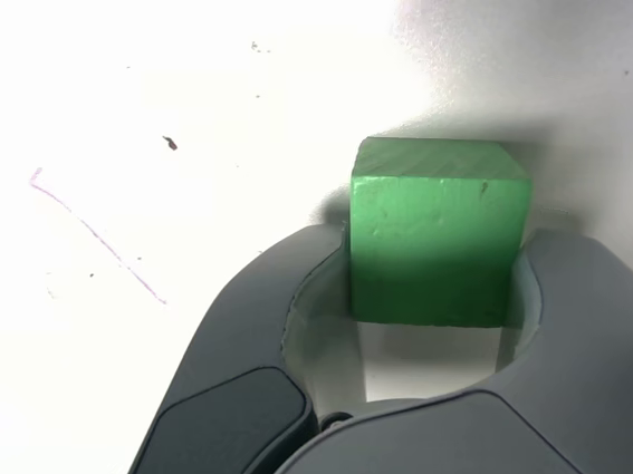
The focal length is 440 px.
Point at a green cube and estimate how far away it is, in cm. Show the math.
Location: (440, 205)
Edge pixels: (349, 229), (520, 235)
Size in pixels = √((520 - 349)² + (235 - 229)²) = 171 px
Real size ≈ 3.8 cm
Distance = focal length × real size / size in pixels = 440 × 3.8 / 171 = 9.8 cm
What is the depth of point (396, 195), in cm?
9.6
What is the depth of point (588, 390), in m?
0.06
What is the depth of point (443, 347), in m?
0.16
